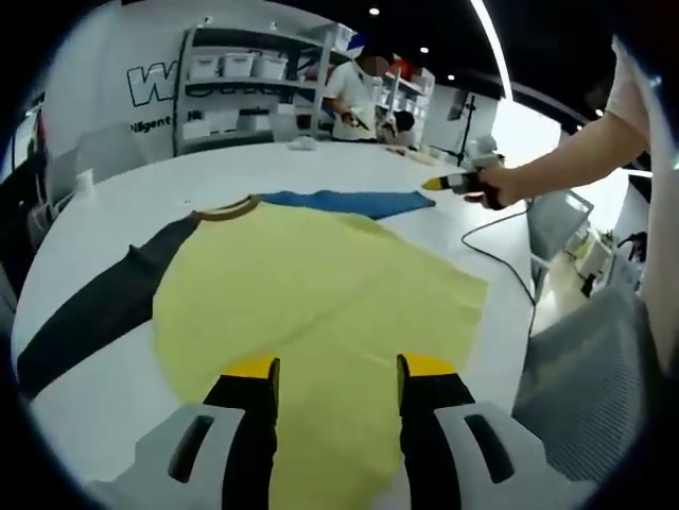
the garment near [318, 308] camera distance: 0.219m
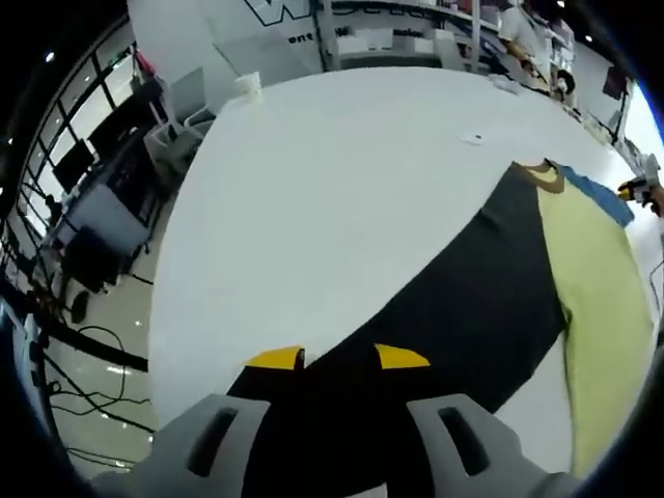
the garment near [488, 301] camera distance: 0.136m
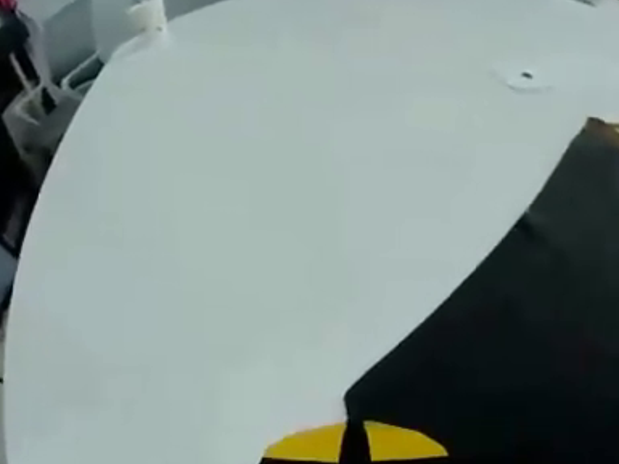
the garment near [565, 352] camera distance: 0.108m
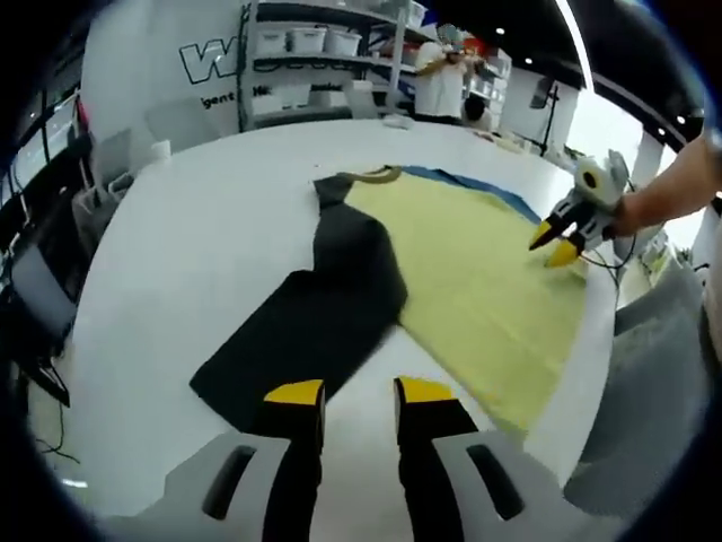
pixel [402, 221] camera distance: 0.310m
